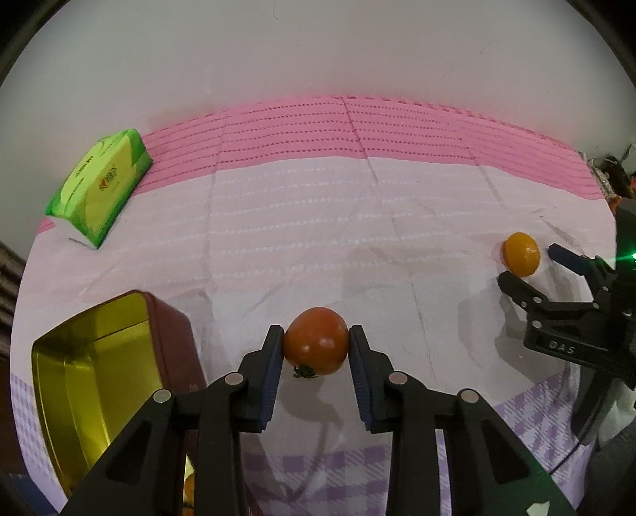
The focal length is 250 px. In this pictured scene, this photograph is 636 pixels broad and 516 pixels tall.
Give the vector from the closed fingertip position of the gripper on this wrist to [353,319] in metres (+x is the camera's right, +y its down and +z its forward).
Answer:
(0.025, -0.002, 0.027)

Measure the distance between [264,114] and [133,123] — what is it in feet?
0.743

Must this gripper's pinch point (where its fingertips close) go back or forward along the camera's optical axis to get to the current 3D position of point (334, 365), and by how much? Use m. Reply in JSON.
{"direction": "back", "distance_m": 0.027}

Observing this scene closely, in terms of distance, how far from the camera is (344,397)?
0.135 m

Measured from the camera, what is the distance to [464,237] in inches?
7.26

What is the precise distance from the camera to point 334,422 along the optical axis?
0.128 m

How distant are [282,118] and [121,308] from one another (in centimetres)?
27.3

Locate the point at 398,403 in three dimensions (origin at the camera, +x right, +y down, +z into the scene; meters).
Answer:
(0.026, 0.042, 0.066)

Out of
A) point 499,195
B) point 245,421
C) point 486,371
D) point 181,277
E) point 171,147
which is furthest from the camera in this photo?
point 171,147

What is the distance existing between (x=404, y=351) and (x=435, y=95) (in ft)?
1.216

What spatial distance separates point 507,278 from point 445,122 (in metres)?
0.246

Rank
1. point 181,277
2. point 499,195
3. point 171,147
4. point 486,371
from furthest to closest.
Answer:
1. point 171,147
2. point 499,195
3. point 181,277
4. point 486,371

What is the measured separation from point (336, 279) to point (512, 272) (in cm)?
16.2

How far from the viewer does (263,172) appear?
218 millimetres

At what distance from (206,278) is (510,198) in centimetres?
31.8

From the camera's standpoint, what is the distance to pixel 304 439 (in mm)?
123

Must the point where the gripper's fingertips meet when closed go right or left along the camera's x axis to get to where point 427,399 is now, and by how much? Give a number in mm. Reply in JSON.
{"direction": "right", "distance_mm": 34}

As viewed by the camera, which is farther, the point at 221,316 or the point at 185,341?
the point at 221,316

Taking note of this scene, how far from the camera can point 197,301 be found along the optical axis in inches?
6.44

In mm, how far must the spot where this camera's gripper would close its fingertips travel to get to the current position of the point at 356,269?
62

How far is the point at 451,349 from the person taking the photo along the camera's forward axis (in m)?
0.145

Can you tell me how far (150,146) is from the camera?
0.263 m

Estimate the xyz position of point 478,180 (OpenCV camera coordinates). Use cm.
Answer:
(18.1, -10.0, 21.6)

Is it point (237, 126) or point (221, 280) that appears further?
point (237, 126)

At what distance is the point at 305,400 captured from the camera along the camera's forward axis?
5.31 inches

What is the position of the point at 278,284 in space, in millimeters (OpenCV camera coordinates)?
(-27, 10, 169)

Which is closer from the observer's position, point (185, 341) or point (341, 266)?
point (185, 341)
